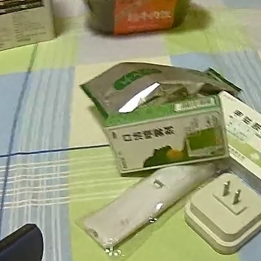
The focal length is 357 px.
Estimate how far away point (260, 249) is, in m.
0.306
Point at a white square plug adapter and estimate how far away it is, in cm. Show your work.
Position in the image: (227, 214)
Opposite edges: (201, 187), (252, 238)
Size in pixels = sqrt((252 - 201)^2 + (238 - 187)^2) = 72 px
True size: about 6.6 cm
Depth = focal length * true size / size in pixels = 357 * 6.6 / 72 = 32.7 cm
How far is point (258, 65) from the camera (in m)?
0.521
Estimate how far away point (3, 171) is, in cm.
36.7
